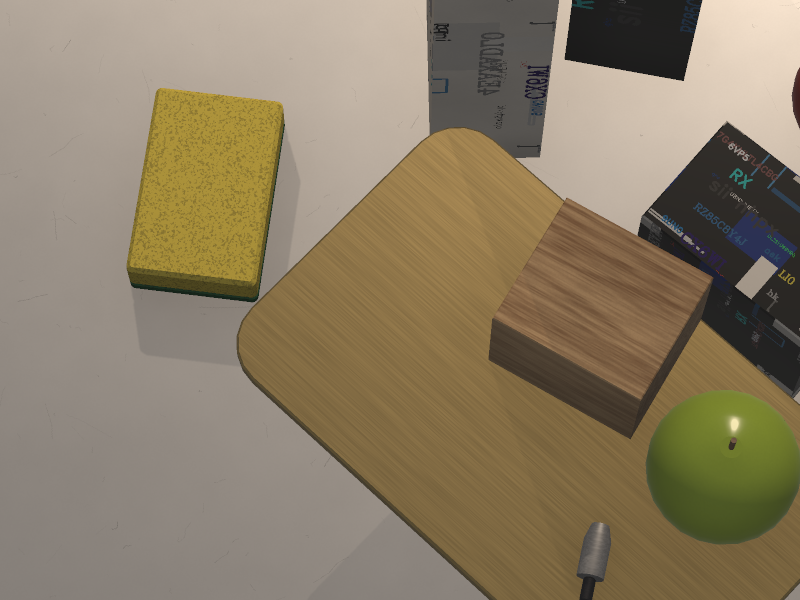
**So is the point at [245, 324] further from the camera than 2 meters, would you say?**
No.

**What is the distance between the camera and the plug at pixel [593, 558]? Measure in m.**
1.23 meters or so.

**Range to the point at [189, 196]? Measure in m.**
1.36 meters or so.

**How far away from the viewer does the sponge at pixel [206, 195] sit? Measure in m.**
I'd say 1.36 meters.

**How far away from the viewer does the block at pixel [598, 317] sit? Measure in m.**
Approximately 1.22 meters.

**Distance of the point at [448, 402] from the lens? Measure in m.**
Close to 1.27 meters.

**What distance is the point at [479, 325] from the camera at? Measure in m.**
That's 1.28 meters.

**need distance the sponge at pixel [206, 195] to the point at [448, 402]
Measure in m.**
0.17 meters or so.

